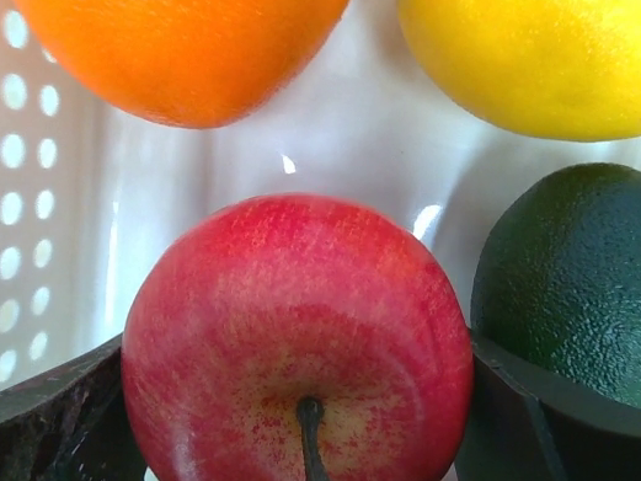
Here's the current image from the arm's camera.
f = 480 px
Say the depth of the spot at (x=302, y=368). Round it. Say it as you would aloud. nine centimetres
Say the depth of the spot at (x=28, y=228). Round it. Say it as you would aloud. fourteen centimetres
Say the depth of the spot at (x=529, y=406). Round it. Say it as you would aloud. eight centimetres
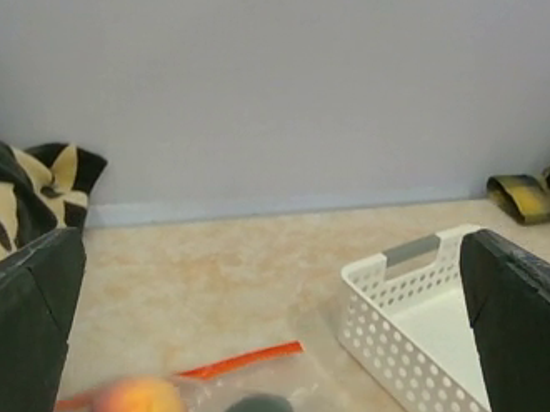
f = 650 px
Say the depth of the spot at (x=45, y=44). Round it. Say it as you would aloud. sixty-nine centimetres
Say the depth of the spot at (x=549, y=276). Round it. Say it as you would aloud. eleven centimetres
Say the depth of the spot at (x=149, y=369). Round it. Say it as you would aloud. sixty-one centimetres
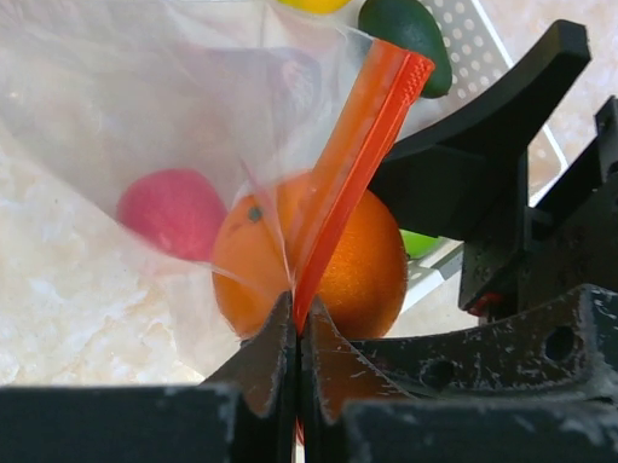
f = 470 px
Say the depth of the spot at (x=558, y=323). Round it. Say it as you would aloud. ten centimetres
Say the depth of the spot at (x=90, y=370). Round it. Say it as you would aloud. thirty-six centimetres
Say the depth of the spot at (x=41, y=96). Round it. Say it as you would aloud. thirty-five centimetres
